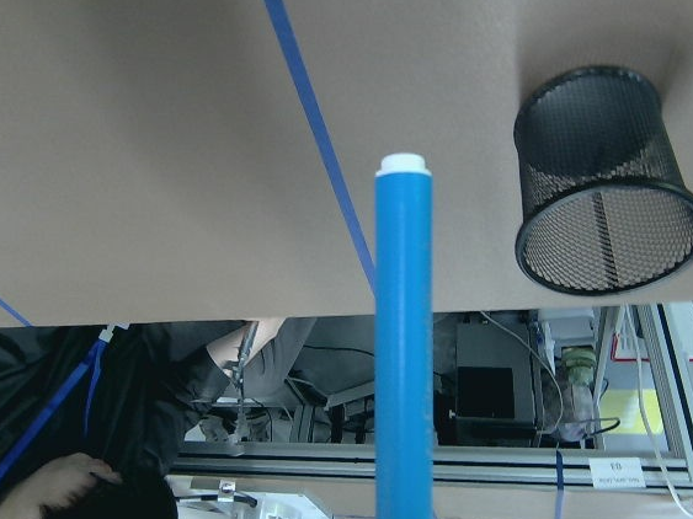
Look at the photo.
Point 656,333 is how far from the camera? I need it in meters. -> 1.066
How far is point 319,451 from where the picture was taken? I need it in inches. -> 42.9
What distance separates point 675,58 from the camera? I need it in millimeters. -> 300
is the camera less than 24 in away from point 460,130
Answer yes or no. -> Yes
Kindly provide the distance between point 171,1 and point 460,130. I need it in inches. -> 7.2
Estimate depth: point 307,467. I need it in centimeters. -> 107.4
